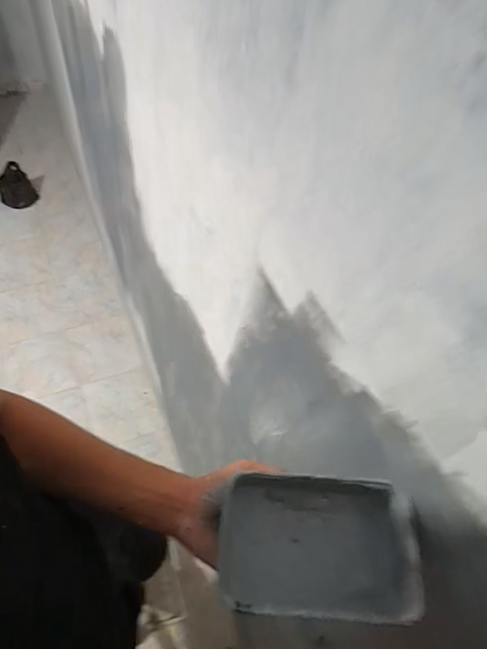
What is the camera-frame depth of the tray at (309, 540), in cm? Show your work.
Edges: (217, 553), (420, 553)
Real span parallel to the image plane: about 18.7 cm
Apparent span = 420 - 217 = 203 px
Focal length: about 430 px
Depth = focal length * real span / apparent span = 430 * 18.7 / 203 = 39.6 cm
